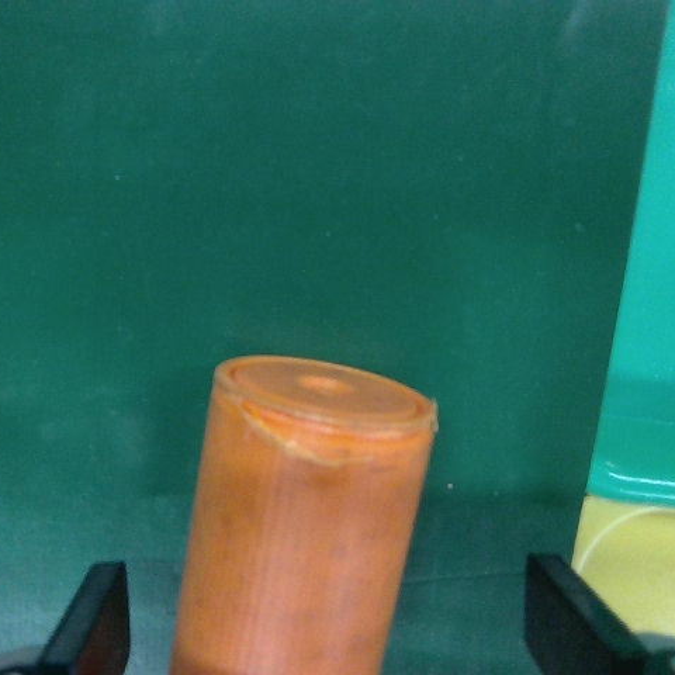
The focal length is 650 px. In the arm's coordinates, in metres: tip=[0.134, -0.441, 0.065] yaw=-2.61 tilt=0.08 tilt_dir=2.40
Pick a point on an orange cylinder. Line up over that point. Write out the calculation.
Orange cylinder: at (317, 449)
Going straight down, the gripper lands at: (323, 577)
Offset right in the image: about -0.004 m
Offset up in the image: about 0.043 m
Image right, in the arm's axes = (cos(yaw), sin(yaw)) = (cos(-2.61), sin(-2.61)) = (-0.862, -0.507)
Image up, in the arm's axes = (-sin(yaw), cos(yaw)) = (0.507, -0.862)
Move = offset right * image right + offset up * image up = -0.004 * (-0.862, -0.507) + 0.043 * (0.507, -0.862) = (0.025, -0.035) m
Target = tip + move = (0.134, -0.441) + (0.025, -0.035) = (0.159, -0.476) m
Distance to move = sqrt(0.025^2 + (-0.035)^2) = 0.043 m
Lined up to begin with (within 0.02 m)? 0.043 >= 0.02, so no
